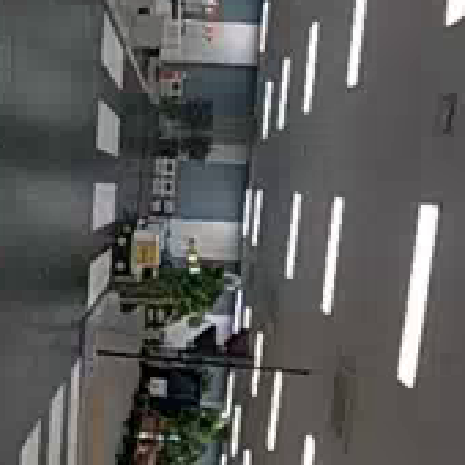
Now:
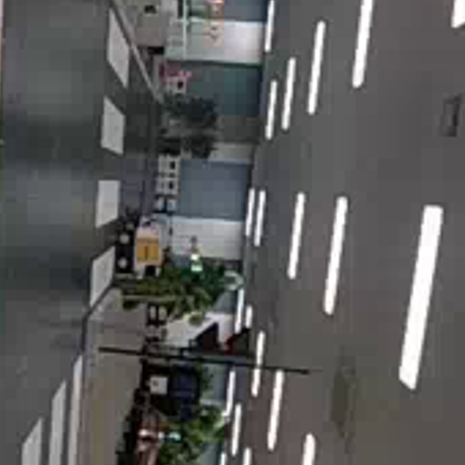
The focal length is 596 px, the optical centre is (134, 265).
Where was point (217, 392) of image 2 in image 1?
[216, 394]
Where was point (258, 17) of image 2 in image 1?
[252, 18]
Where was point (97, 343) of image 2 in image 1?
[95, 345]
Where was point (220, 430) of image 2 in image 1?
[219, 432]
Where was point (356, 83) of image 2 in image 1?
[351, 83]
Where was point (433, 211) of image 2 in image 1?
[429, 209]
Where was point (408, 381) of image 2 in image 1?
[406, 381]
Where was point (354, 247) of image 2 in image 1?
[351, 247]
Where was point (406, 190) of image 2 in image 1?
[403, 188]
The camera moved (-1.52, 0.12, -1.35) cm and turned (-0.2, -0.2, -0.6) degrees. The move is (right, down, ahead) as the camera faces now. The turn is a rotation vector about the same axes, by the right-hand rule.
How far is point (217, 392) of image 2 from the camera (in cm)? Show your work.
In image 1: (216, 394)
Lens distortion: small
Corrected for the turn = (216, 394) rotated by (0.2, 0.2, 0.6) degrees = (217, 393)
Shift in y = 393 - 392 = 1 px, too small to triangulate
Depth ~ 1400.5 cm
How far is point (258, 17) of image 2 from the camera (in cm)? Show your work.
In image 1: (252, 18)
Lens distortion: small
Corrected for the turn = (252, 18) rotated by (0.2, 0.2, 0.6) degrees = (257, 17)
Shift in x = 257 - 258 = -1 px, too small to triangulate
Depth ~ 1362.1 cm
